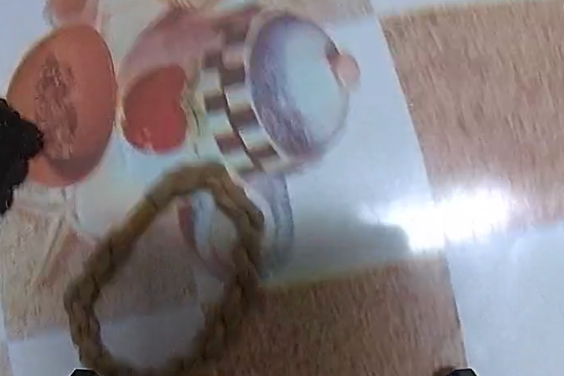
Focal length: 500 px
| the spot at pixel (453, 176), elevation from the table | 0.0cm |
